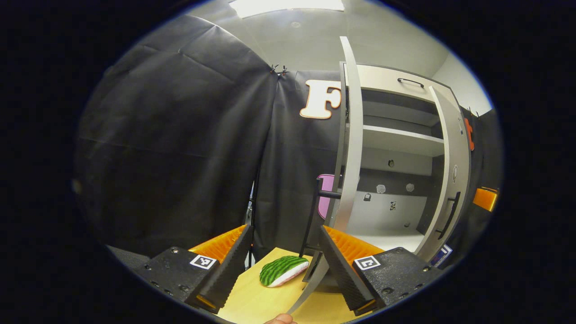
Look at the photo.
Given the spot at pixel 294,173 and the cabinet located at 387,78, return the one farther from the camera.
the spot at pixel 294,173

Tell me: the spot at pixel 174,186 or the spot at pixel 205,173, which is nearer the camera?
The spot at pixel 174,186, by the look of it.

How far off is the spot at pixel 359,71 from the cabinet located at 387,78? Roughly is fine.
Roughly 11 centimetres in a straight line.

